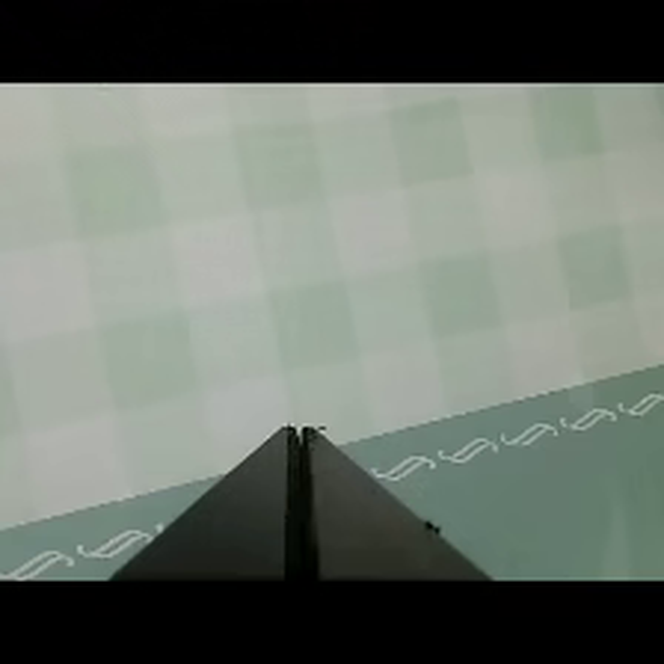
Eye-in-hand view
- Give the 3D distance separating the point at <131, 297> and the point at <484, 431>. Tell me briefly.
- That's roughly 18.3 cm.
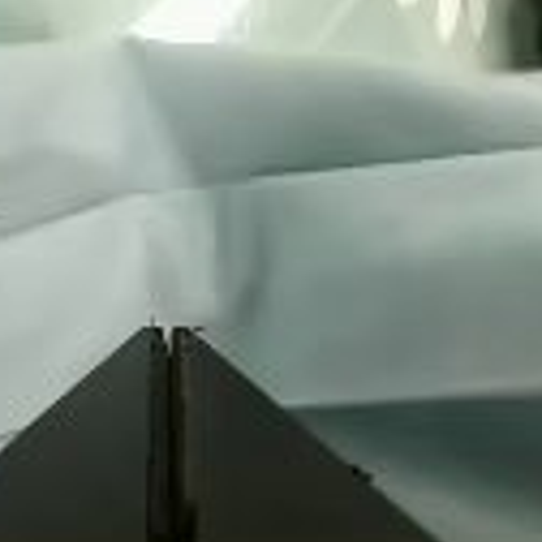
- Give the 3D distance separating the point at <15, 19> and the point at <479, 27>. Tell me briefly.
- That's roughly 20.3 cm.
